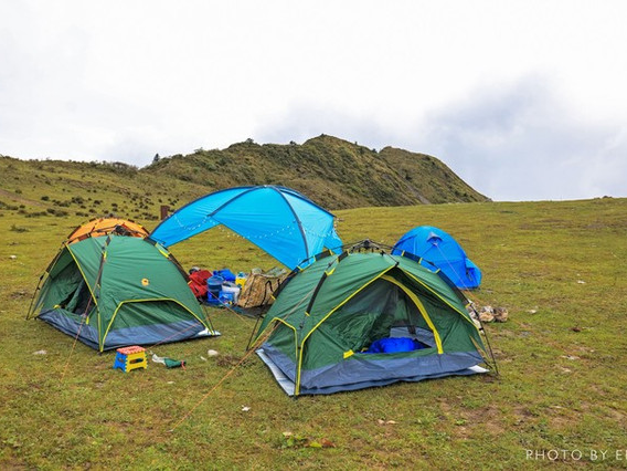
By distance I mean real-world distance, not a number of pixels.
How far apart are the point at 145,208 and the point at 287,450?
127 feet

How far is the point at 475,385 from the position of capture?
7.88 metres

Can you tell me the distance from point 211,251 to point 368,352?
15988 mm

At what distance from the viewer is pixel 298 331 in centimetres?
790

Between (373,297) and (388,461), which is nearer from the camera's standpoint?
(388,461)

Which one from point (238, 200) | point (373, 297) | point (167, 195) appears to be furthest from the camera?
point (167, 195)

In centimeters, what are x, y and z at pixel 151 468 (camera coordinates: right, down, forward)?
(-193, 277, 522)

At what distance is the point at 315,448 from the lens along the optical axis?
5.74 meters

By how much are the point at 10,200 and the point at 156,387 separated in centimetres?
3480

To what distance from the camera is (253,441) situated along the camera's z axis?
5.87 meters

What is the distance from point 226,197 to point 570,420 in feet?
33.7

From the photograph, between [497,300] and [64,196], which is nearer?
[497,300]

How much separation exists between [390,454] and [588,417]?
3.35 metres

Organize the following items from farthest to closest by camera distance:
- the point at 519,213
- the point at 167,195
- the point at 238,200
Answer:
the point at 167,195
the point at 519,213
the point at 238,200

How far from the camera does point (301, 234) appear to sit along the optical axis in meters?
12.5

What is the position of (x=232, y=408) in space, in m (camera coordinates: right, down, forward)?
(-1.25, 2.66, 6.77)

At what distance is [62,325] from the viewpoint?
1012 cm

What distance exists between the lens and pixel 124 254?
990 cm

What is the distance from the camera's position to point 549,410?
6.97 meters

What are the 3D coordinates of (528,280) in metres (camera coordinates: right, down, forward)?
(8.29, 1.73, 17.16)

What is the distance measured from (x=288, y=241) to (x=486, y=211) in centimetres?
3139

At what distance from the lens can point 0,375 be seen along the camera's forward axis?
761 cm
